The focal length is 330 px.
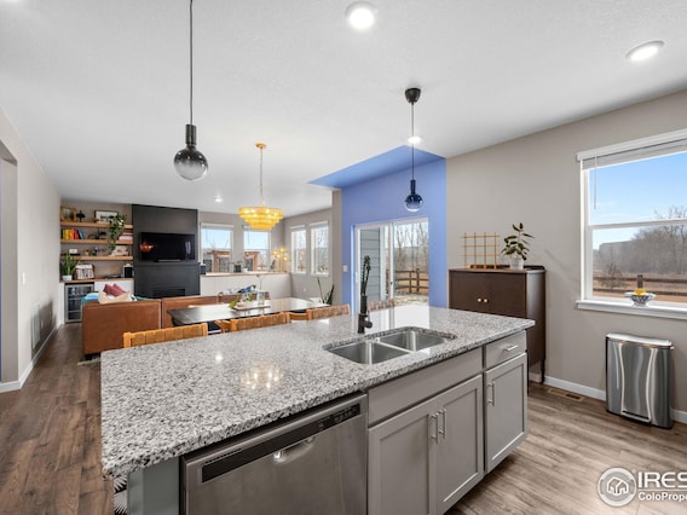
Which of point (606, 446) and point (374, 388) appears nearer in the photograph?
point (374, 388)

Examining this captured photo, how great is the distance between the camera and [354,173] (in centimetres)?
505

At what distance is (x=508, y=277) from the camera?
3.15m

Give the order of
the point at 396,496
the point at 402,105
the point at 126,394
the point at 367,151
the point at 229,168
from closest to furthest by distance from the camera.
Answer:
the point at 126,394 → the point at 396,496 → the point at 402,105 → the point at 367,151 → the point at 229,168

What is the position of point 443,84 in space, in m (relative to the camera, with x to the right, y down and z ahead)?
(0.77, -1.33, 2.46)

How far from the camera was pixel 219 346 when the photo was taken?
1.72 meters

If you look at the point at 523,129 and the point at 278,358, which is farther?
the point at 523,129

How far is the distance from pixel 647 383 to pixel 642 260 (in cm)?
106

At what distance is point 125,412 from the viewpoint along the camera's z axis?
1013 mm

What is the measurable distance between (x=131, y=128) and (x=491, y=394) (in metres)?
3.96

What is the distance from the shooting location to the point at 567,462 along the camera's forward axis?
2.03 metres

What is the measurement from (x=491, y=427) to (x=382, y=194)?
403cm

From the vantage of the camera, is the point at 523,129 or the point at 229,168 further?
the point at 229,168

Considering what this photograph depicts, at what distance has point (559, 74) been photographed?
228cm

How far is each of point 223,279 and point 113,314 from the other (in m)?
4.39

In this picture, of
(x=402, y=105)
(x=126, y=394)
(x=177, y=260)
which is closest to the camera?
(x=126, y=394)

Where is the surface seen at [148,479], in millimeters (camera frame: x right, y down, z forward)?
(-492, 561, 850)

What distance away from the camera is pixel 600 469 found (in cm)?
195

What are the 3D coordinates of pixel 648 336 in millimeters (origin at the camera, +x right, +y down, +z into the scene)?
(2604, 674, 2641)

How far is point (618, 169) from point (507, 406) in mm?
2527

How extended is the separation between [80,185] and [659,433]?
840 centimetres

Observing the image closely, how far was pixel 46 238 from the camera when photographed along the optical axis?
17.8 ft

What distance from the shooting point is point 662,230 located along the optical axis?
2661 millimetres
